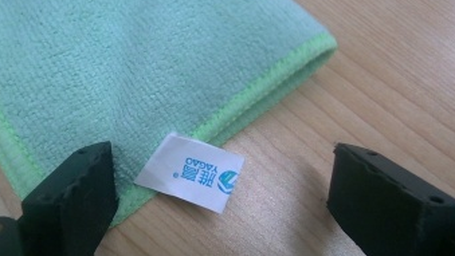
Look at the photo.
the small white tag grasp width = 27 mm
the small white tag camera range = 89 mm
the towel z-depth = 102 mm
